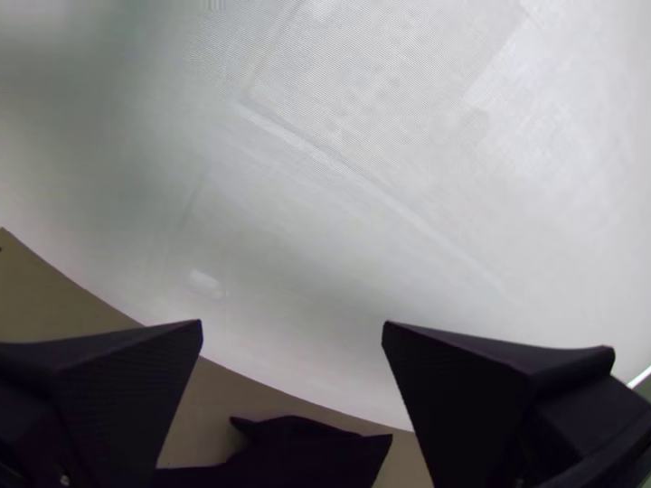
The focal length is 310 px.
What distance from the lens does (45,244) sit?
239mm

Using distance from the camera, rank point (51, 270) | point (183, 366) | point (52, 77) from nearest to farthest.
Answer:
point (183, 366) < point (52, 77) < point (51, 270)

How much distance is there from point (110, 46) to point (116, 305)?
0.242 metres

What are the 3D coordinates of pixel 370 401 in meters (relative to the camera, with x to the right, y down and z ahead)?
(0.063, 0.204, 0.368)

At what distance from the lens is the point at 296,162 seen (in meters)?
0.218

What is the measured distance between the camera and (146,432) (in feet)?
0.205

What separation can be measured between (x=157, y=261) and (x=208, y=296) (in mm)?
64

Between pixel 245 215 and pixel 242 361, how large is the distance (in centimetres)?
16.3

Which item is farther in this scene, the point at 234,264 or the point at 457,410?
the point at 234,264

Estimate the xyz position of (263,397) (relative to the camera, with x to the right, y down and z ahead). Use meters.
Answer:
(-0.061, 0.158, 0.289)

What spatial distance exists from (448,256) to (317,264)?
0.117 meters

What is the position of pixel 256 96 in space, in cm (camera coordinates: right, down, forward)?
(-4.4, -9.9, 18.8)

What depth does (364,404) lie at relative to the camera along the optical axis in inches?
14.18

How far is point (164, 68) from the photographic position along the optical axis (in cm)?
17.1

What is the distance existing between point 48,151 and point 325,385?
400 mm

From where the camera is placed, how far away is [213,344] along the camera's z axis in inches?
11.87

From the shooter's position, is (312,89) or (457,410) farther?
(312,89)

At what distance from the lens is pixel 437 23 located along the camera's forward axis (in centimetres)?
15.3

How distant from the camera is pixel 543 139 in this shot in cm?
19.3

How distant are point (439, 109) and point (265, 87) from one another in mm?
118

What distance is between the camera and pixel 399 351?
9.5 cm

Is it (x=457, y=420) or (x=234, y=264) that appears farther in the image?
(x=234, y=264)

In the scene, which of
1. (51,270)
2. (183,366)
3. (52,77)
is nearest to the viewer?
(183,366)
